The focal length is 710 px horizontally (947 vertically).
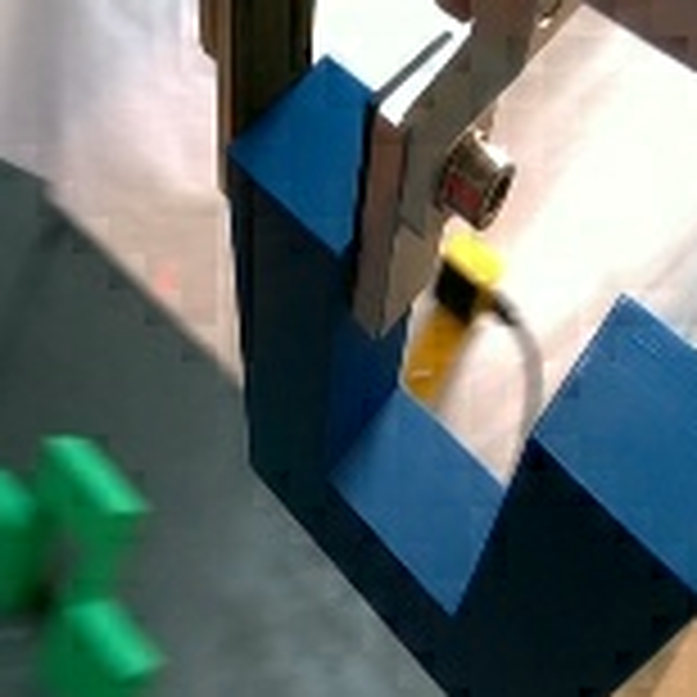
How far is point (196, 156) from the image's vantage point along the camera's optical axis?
66.4cm

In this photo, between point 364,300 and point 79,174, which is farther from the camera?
point 79,174

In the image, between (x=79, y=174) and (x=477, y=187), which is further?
(x=79, y=174)

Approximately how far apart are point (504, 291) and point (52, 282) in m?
0.39

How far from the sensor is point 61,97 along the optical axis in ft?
2.31

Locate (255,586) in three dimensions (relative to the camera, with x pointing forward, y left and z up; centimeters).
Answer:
(50.3, 6.7, -12.8)

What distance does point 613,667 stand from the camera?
13.0cm

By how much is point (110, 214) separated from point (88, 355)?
149mm

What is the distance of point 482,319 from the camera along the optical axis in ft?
1.90

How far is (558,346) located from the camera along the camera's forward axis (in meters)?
0.58

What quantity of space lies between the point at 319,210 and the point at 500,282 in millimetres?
474

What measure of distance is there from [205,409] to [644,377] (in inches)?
18.79

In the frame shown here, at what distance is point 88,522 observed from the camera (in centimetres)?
41.6

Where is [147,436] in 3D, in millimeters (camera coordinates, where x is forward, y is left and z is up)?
(547, 159, -52)

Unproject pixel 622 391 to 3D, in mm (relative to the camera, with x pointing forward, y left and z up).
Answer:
(118, -44, -5)

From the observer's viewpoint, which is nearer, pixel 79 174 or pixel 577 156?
pixel 577 156

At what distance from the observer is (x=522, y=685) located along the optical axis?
160mm

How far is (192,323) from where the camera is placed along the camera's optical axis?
65.8cm

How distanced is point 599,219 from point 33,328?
0.47m

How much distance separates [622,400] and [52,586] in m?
0.46

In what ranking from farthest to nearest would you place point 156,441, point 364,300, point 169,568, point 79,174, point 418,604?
point 79,174 > point 156,441 > point 169,568 > point 418,604 > point 364,300

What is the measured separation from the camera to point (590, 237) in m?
0.59

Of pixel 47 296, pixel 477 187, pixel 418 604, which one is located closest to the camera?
pixel 477 187
